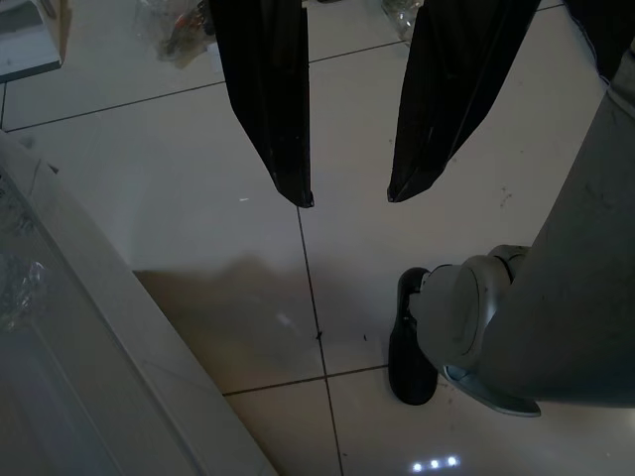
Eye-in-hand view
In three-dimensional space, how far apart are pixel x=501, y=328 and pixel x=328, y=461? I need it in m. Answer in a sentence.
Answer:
In the real scene, pixel x=501, y=328 and pixel x=328, y=461 are separated by 0.457m, point to point.
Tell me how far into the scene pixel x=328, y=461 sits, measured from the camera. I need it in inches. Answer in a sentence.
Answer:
Seen from the camera, pixel x=328, y=461 lies at a depth of 22.2in.
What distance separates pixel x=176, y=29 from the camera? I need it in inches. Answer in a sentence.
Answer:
From the lens, pixel x=176, y=29 is about 28.3in away.
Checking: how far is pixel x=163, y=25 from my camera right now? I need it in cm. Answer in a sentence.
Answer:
In camera coordinates, pixel x=163, y=25 has a depth of 72.6cm.
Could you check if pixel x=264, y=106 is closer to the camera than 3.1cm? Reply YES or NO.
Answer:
NO
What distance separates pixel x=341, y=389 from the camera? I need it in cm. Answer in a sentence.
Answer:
Pixel x=341, y=389 sits 59.2cm from the camera.
